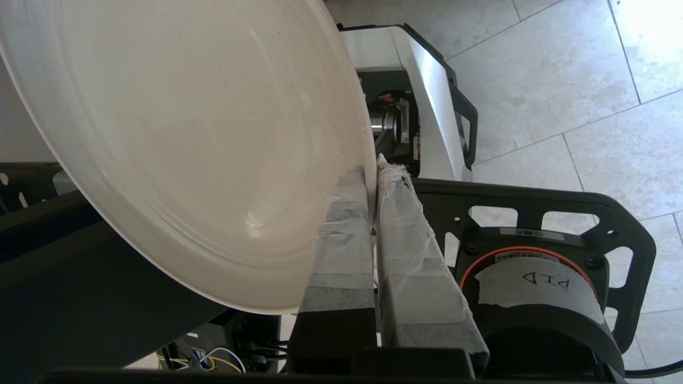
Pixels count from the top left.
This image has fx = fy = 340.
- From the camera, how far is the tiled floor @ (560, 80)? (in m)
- Close to 0.941 m.
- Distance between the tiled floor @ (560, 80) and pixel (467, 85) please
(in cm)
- Roughly 24.3 cm in a straight line.
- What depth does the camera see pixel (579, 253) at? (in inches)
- 9.5 in, roughly.
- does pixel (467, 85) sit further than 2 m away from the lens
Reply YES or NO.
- NO.
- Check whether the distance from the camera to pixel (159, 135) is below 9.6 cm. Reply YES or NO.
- NO.
